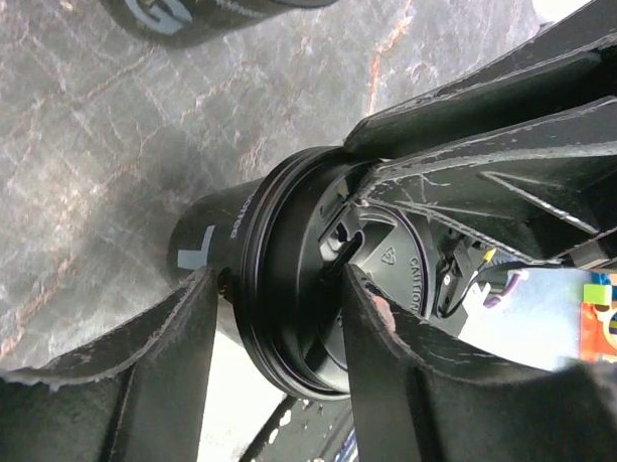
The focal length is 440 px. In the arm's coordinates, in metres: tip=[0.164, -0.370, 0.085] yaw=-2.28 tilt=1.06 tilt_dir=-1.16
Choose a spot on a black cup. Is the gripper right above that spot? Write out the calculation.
Black cup: pixel (176, 11)
Spot straight below the gripper: (276, 276)
Error right in the image ≈ -0.025 m
Error up in the image ≈ 0.096 m
Image right, in the arm's axes = (cos(yaw), sin(yaw)) = (cos(-2.28), sin(-2.28)) = (-0.651, -0.759)
Image up, in the arm's axes = (-sin(yaw), cos(yaw)) = (0.759, -0.651)
Move = error right × image right + error up × image up = -0.025 × (-0.651, -0.759) + 0.096 × (0.759, -0.651) = (0.089, -0.044) m
Goal = tip + move = (0.164, -0.370) + (0.089, -0.044) = (0.253, -0.414) m
Length of the move = √(0.089² + (-0.044)²) = 0.099 m
Lined up (within 0.02 m)? 0.099 ≥ 0.02, so no
